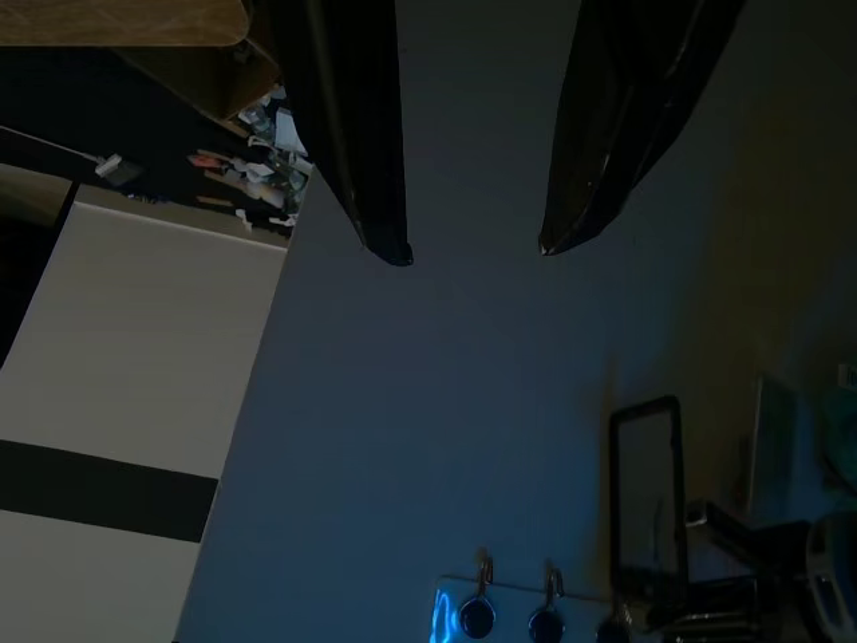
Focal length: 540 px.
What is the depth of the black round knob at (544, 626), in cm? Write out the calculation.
Actual span ~ 2.4 cm
Endpoints: (529, 626), (564, 626)
Span in pixels = 564 - 529 = 35 px
Distance from the camera = focal length * actual span / span in pixels = 540 * 2.4 / 35 = 37.0 cm
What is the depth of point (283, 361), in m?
0.36
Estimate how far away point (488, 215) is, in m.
0.41
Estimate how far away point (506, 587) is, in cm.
35.5
